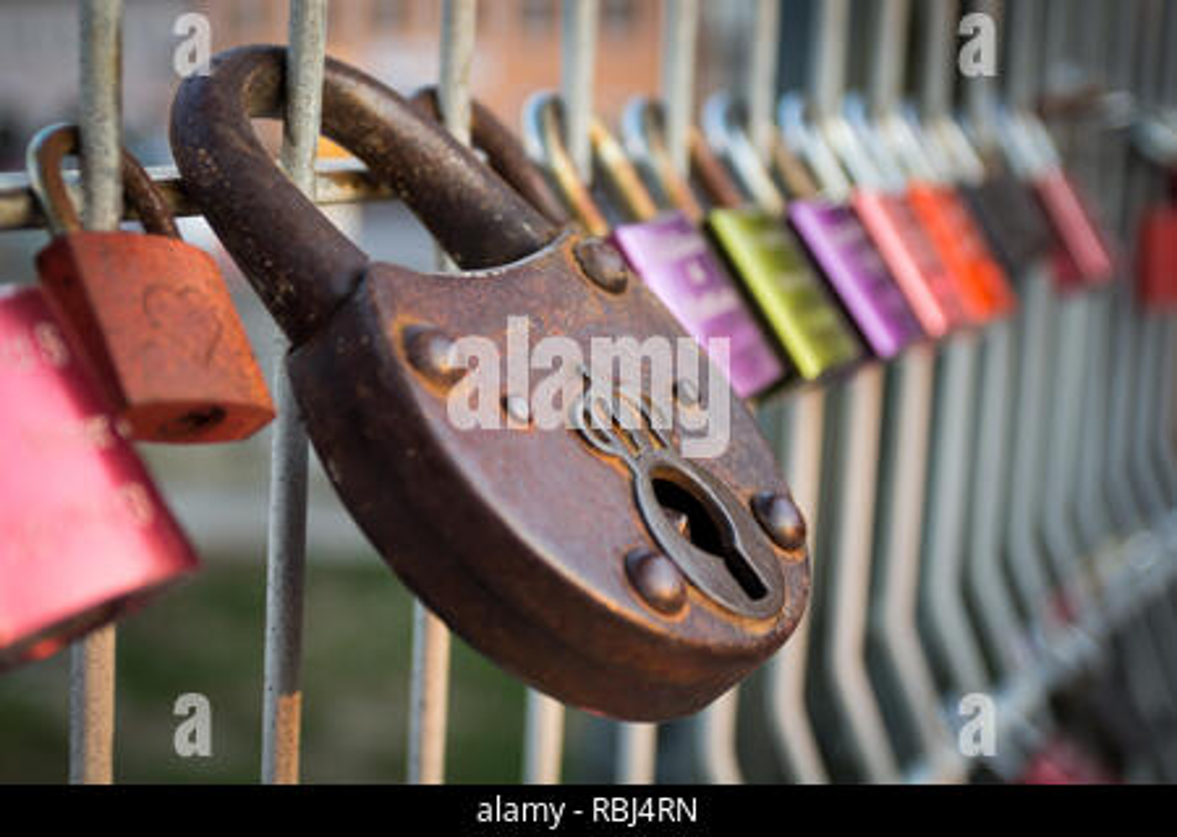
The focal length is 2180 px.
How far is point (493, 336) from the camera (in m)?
0.395
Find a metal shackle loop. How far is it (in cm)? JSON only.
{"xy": [294, 221], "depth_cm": 38.3}
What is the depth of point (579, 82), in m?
0.539
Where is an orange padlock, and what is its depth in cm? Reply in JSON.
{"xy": [147, 312], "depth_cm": 35.9}
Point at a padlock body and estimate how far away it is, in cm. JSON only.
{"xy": [529, 490], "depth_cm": 37.0}
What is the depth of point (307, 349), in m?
0.374
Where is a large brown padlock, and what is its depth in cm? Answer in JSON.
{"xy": [513, 487], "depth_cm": 36.7}
